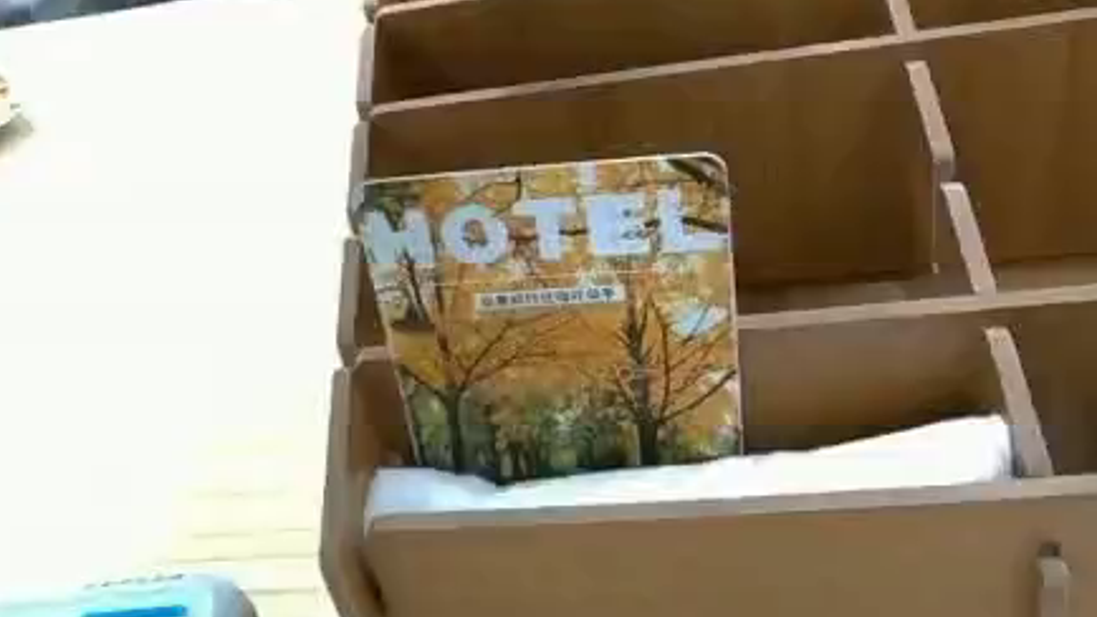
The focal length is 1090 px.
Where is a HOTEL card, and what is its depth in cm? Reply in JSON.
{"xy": [552, 317], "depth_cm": 16.6}
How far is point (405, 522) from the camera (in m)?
0.160
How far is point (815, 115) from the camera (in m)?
0.196
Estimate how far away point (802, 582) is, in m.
0.153
